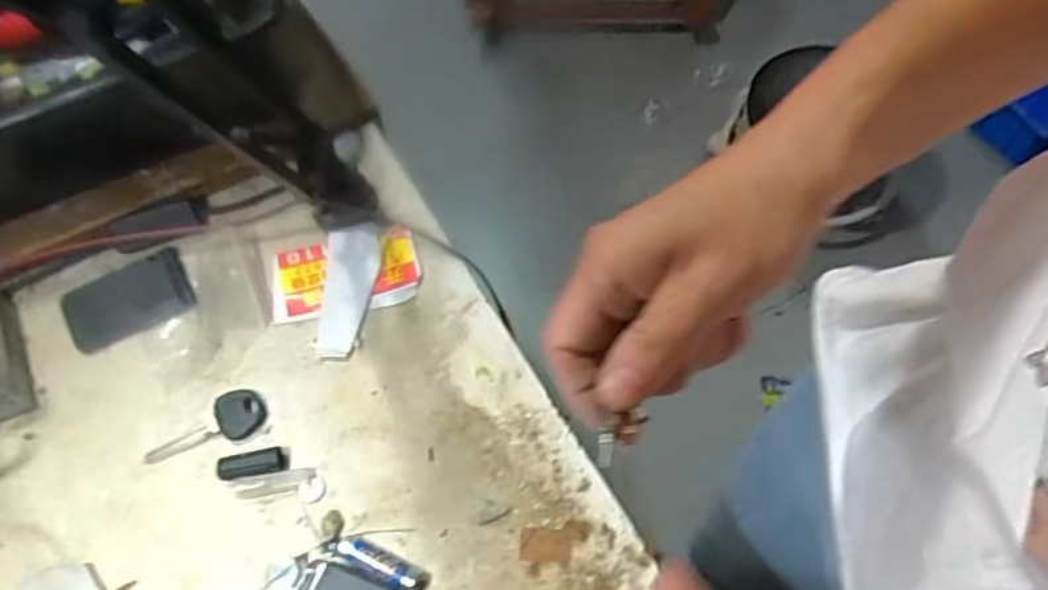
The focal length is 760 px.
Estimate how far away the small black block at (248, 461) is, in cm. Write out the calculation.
Endpoints: (215, 471), (289, 457)
True span ≈ 4.6 cm
Span in the image = sqrt((289 - 215)^2 + (471 - 457)^2) = 75 px
Depth = focal length * true span / span in the image = 760 * 4.6 / 75 = 46.6 cm
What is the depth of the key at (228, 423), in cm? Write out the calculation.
Endpoints: (145, 464), (255, 391)
True span ≈ 8.2 cm
Span in the image = sqrt((255 - 145)^2 + (464 - 391)^2) = 132 px
Depth = focal length * true span / span in the image = 760 * 8.2 / 132 = 47.2 cm
